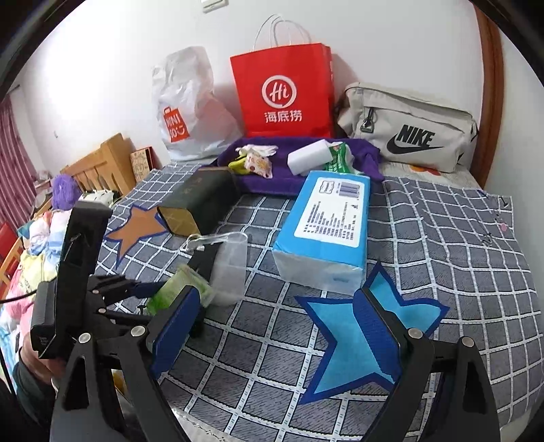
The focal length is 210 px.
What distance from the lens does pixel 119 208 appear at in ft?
1.364

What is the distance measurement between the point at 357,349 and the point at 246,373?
0.343 feet

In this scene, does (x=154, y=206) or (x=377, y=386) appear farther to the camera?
(x=154, y=206)

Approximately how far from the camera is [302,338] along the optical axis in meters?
0.180

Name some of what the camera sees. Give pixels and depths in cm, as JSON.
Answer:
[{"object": "blue star", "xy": [360, 343], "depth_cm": 16.4}]

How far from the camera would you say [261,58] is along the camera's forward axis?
365 mm

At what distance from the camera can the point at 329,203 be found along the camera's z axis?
9.15 inches

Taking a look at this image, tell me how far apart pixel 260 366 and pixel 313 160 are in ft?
1.071

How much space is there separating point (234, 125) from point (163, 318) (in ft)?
1.832

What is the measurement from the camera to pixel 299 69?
0.362 m

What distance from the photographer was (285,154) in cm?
47.6

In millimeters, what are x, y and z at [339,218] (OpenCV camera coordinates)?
(66, -13, 212)

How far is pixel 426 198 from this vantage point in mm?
309

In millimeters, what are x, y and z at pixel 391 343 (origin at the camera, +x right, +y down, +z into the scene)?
(45, 44, 64)

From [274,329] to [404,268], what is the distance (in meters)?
0.166

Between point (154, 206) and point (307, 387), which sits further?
point (154, 206)

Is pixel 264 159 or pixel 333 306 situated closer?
pixel 333 306

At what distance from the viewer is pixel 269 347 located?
0.583 ft
